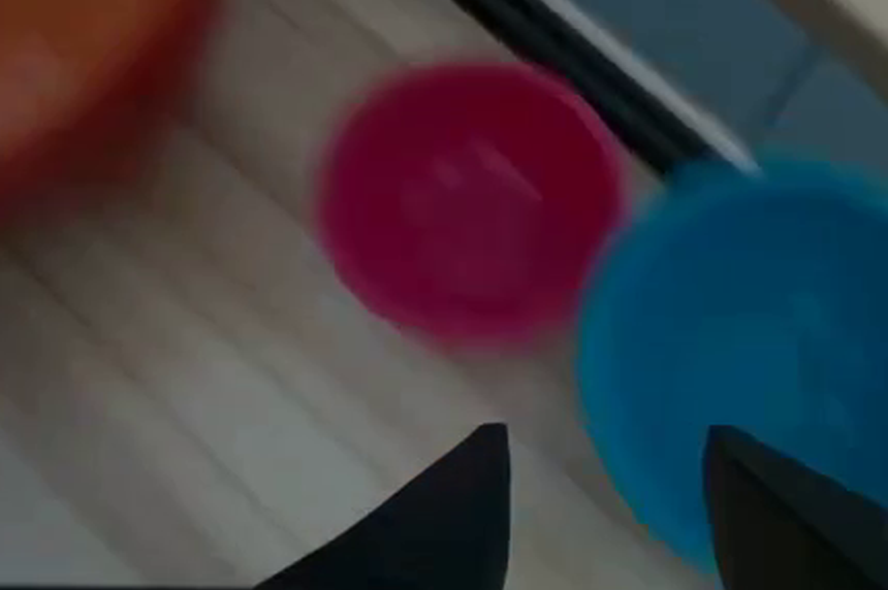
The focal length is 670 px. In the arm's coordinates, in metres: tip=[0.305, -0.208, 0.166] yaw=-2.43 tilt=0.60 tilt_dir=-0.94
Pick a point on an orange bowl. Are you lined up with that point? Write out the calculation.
Orange bowl: pixel (62, 106)
Where the gripper would land if it went straight down: (542, 479)
Error right in the image ≈ -0.142 m
Error up in the image ≈ 0.100 m
Image right, in the arm's axes = (cos(yaw), sin(yaw)) = (cos(-2.43), sin(-2.43)) = (-0.757, -0.653)
Image up, in the arm's axes = (-sin(yaw), cos(yaw)) = (0.653, -0.757)
Move = error right * image right + error up * image up = -0.142 * (-0.757, -0.653) + 0.100 * (0.653, -0.757) = (0.173, 0.017) m
Goal = tip + move = (0.305, -0.208) + (0.173, 0.017) = (0.478, -0.191) m
Length of the move = sqrt(0.173^2 + 0.017^2) = 0.174 m
Lined up (within 0.02 m)? 0.174 >= 0.02, so no
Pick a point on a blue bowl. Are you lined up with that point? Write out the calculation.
Blue bowl: pixel (787, 320)
Where the gripper would land if it went straight down: (542, 479)
Error right in the image ≈ 0.097 m
Error up in the image ≈ 0.060 m
Image right, in the arm's axes = (cos(yaw), sin(yaw)) = (cos(-2.43), sin(-2.43)) = (-0.757, -0.653)
Image up, in the arm's axes = (-sin(yaw), cos(yaw)) = (0.653, -0.757)
Move = error right * image right + error up * image up = 0.097 * (-0.757, -0.653) + 0.060 * (0.653, -0.757) = (-0.034, -0.109) m
Goal = tip + move = (0.305, -0.208) + (-0.034, -0.109) = (0.271, -0.317) m
Length of the move = sqrt((-0.034)^2 + (-0.109)^2) = 0.114 m
Lined up (within 0.02 m)? 0.114 >= 0.02, so no
